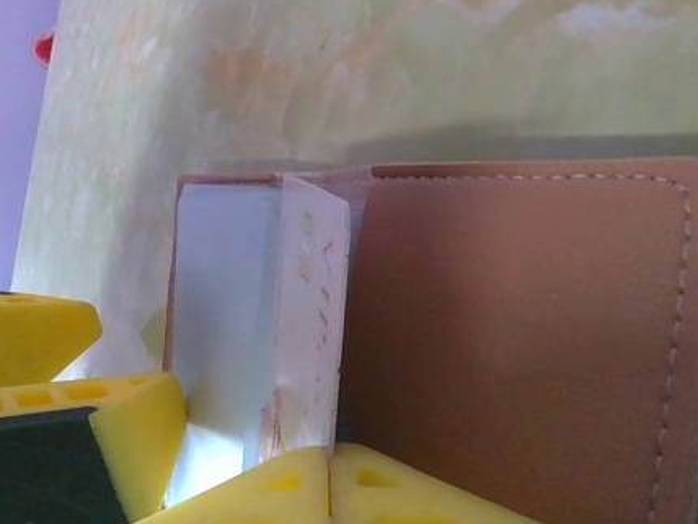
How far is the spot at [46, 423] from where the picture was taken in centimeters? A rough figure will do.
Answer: 13
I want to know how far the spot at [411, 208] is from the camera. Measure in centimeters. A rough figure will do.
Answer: 11
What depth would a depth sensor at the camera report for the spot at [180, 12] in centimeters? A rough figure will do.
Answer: 25
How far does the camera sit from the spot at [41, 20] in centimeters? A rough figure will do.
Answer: 57
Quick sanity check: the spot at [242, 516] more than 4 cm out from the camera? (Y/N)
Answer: Y
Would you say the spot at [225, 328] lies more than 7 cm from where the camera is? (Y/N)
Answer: Y
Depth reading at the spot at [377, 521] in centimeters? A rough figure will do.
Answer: 7
